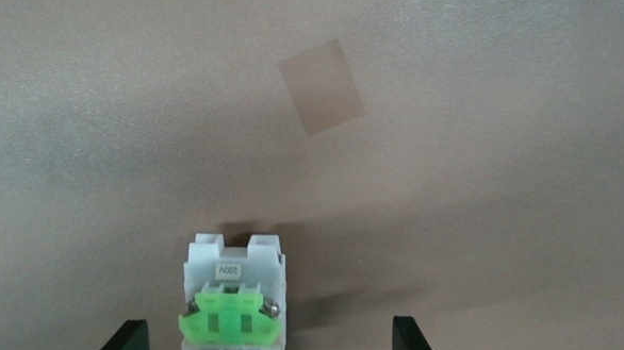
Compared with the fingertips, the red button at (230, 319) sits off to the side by 14 mm left.
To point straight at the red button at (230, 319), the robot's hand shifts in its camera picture up.
